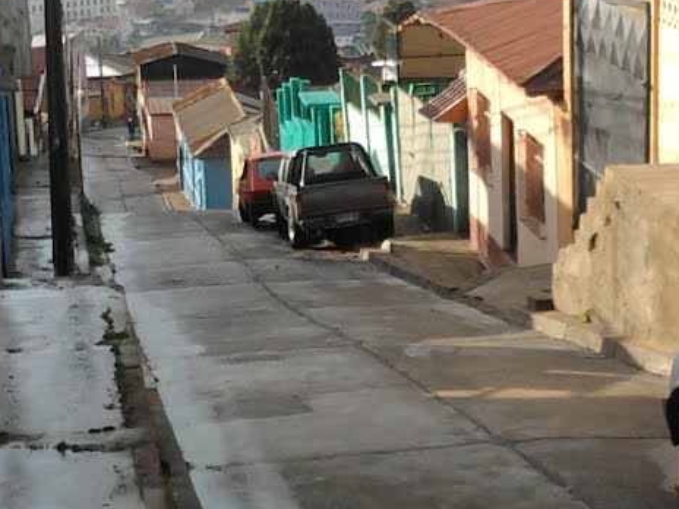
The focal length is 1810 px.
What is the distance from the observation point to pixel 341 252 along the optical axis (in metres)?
33.2

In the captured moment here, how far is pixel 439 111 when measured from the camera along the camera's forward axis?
33815mm

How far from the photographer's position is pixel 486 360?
1734cm

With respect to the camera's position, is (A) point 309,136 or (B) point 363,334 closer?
(B) point 363,334

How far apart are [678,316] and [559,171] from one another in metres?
9.43

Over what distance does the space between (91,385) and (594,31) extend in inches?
479

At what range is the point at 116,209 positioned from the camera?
5161 centimetres

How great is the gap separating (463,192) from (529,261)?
268 inches

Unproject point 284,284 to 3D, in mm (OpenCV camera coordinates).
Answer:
(-806, 442, 26585)

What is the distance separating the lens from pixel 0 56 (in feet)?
163

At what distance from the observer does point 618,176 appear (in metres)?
18.8

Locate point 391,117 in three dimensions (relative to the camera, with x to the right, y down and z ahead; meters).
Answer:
(1.20, -3.15, 41.74)

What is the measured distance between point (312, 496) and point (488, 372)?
5386mm

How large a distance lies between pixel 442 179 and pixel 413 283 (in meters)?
9.39

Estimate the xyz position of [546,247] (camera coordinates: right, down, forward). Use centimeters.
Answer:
(306, -10, 2669)

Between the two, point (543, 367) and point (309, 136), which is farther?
point (309, 136)

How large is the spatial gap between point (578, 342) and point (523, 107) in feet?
31.2

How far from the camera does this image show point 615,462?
11895 millimetres

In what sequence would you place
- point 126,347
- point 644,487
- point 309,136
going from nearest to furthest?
point 644,487
point 126,347
point 309,136

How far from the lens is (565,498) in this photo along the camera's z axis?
10890 millimetres

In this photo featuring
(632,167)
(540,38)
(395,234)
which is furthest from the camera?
(395,234)

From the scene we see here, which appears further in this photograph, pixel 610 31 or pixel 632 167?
pixel 610 31

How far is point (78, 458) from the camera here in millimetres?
11709
